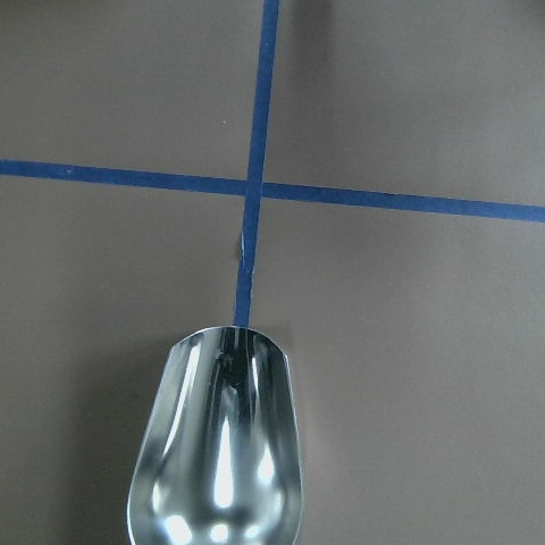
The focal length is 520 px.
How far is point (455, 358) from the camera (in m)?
0.34
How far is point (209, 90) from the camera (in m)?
0.34
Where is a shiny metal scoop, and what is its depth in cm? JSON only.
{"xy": [215, 481], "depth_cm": 30.7}
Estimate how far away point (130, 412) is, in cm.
33.4
